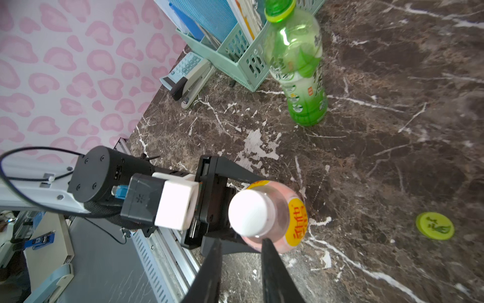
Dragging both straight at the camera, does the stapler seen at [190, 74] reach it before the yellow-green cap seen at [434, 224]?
no

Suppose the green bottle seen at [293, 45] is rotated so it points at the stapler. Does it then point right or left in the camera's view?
left

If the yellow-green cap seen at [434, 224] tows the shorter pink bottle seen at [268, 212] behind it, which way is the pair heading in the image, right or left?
right

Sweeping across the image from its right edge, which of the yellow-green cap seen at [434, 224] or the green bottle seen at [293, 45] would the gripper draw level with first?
the yellow-green cap

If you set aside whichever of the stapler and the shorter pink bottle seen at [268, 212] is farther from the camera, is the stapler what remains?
no

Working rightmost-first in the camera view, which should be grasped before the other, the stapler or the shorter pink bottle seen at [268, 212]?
the shorter pink bottle

